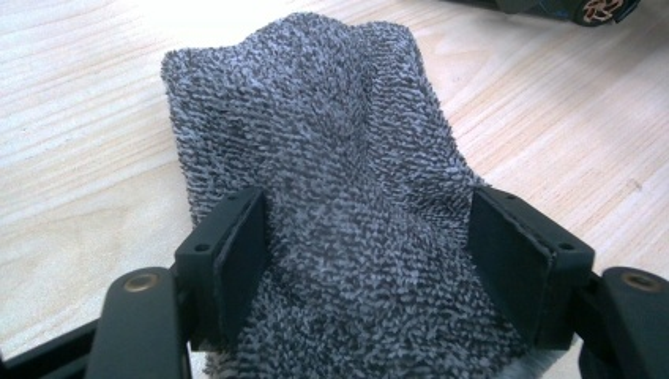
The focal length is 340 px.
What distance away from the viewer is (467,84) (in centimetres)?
15.8

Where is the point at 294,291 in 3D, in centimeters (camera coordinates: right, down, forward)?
(-1.0, 2.5, 8.4)

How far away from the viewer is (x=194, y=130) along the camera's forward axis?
0.317 feet

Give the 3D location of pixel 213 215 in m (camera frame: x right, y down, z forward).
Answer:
(-0.027, 0.006, 0.078)

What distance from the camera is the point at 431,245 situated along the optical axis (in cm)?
9.1

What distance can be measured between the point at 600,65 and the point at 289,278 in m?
0.190

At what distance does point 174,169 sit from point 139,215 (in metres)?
0.020

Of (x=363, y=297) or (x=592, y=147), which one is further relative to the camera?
(x=592, y=147)

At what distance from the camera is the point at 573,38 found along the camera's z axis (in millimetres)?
180

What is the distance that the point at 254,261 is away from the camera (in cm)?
8.3

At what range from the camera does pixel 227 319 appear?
0.067 meters

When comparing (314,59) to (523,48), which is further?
(523,48)

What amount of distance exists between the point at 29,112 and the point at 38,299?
76mm

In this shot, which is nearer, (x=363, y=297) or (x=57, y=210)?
(x=363, y=297)

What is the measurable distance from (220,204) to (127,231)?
5.3 cm

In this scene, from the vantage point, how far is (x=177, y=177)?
4.94 inches

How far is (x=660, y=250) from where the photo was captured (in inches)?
4.99
